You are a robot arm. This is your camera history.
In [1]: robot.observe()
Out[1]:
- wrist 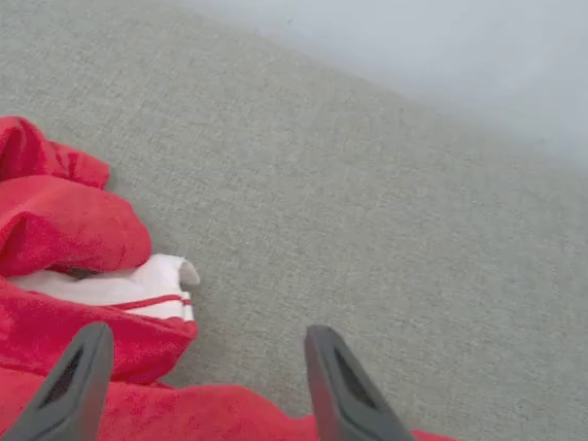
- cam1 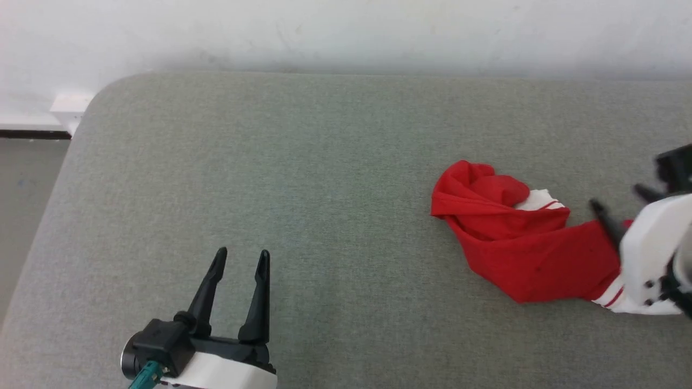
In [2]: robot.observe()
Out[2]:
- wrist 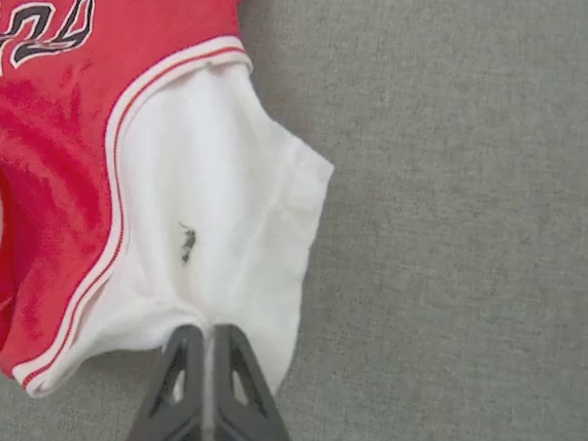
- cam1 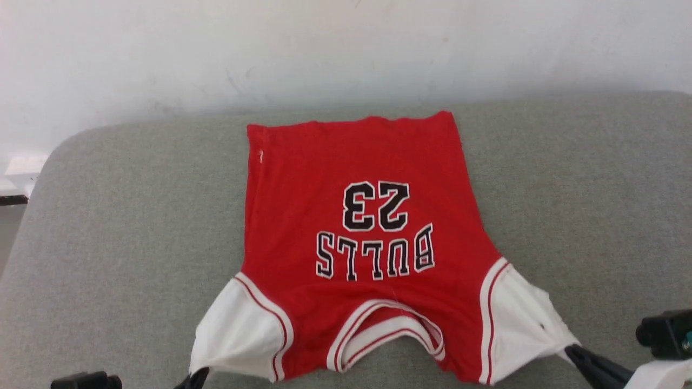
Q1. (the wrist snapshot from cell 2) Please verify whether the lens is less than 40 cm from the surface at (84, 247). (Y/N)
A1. Y.

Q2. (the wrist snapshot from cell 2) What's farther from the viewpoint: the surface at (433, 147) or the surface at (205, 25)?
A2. The surface at (433, 147).

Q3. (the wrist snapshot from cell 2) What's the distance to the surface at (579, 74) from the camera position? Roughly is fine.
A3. About 23 cm.

